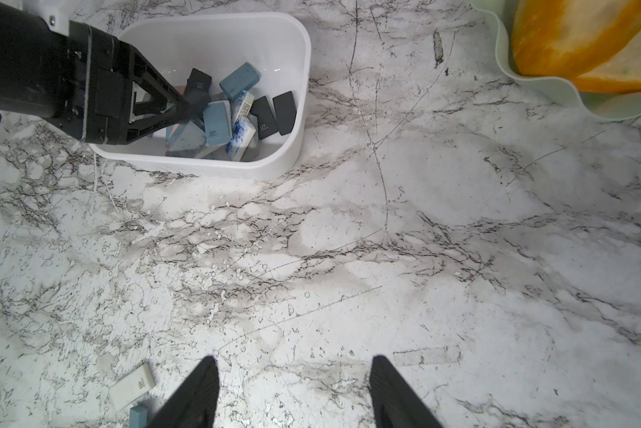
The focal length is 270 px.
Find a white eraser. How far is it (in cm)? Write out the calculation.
Pixel: (137, 383)
Endpoints: (111, 400), (151, 374)
Size in the image = √((151 − 111)² + (400 − 374)²) = 48 px
Physical size ≈ 5.0 cm
Distance from the camera = focal length × physical size / size in the image = 270 × 5.0 / 48 = 28.1 cm
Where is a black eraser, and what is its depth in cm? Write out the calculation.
Pixel: (259, 109)
Endpoints: (257, 99), (269, 135)
Size in the image = √((269 − 257)² + (135 − 99)²) = 38 px
Physical size ≈ 4.7 cm
Distance from the camera = focal length × physical size / size in the image = 270 × 4.7 / 38 = 33.4 cm
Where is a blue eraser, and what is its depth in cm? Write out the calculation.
Pixel: (246, 76)
Endpoints: (225, 92), (255, 70)
Size in the image = √((255 − 225)² + (92 − 70)²) = 37 px
Physical size ≈ 4.6 cm
Distance from the camera = focal length × physical size / size in the image = 270 × 4.6 / 37 = 33.6 cm
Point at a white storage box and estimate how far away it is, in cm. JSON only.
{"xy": [211, 43], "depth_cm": 32.4}
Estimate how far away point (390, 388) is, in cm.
7.8
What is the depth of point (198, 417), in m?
0.078
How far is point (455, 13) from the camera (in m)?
0.320
